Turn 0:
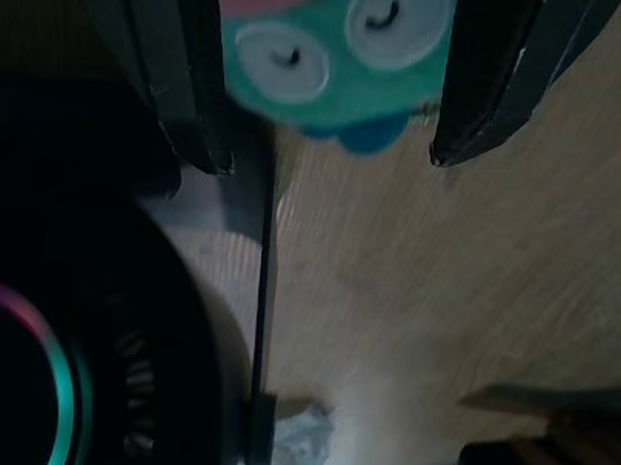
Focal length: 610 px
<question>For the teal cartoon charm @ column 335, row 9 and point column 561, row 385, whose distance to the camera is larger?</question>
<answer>point column 561, row 385</answer>
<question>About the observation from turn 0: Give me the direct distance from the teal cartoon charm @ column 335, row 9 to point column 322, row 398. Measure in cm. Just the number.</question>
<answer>34.1</answer>
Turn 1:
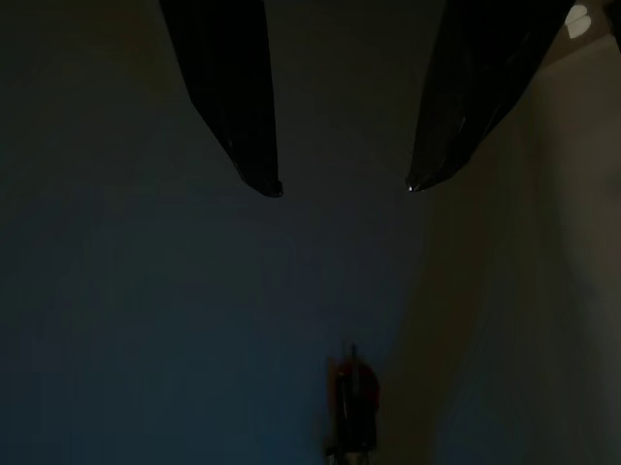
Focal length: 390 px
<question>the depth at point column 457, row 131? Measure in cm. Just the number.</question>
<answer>8.2</answer>
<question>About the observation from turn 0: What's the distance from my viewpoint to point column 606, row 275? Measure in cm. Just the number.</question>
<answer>27.9</answer>
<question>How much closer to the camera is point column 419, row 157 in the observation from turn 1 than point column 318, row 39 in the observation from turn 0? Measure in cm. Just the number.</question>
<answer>4.0</answer>
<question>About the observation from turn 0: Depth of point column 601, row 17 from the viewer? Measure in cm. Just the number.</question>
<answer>7.3</answer>
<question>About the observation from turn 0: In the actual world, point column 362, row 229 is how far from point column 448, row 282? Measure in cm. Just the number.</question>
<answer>5.9</answer>
